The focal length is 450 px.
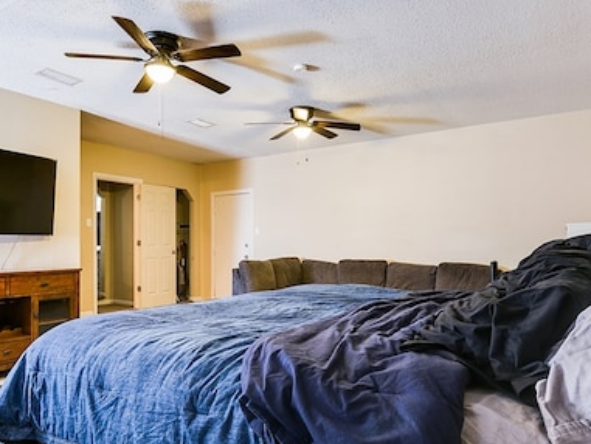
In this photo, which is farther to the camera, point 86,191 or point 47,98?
point 86,191

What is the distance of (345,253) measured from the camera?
6415 mm

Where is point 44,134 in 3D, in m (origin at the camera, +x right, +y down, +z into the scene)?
(-2.54, -0.88, 4.34)

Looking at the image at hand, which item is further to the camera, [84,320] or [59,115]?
[59,115]

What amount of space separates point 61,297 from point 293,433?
3696mm

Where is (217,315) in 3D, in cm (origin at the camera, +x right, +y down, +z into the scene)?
(-39, 46, 213)

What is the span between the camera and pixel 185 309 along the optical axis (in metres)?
2.27

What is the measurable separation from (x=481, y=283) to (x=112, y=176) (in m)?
5.12

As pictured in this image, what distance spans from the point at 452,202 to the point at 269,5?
3744 mm

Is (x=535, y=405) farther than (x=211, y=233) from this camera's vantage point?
No

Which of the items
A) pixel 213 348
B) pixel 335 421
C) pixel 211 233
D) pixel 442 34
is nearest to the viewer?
pixel 335 421

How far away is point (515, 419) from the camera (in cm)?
91

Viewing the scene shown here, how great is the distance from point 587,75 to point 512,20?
1.42 meters

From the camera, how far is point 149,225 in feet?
22.9

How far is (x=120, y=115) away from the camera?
4913mm

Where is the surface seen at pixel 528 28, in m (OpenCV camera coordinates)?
(1.52, -1.27, 3.13)

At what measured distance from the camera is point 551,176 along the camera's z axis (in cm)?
514

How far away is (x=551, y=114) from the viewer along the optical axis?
5125mm

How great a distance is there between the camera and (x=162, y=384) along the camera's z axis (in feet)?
3.93

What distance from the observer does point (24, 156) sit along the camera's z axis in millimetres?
3971

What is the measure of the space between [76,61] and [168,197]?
4.03 metres

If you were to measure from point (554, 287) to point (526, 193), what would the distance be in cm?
465

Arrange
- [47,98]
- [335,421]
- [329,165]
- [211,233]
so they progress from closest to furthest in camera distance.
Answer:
[335,421]
[47,98]
[329,165]
[211,233]
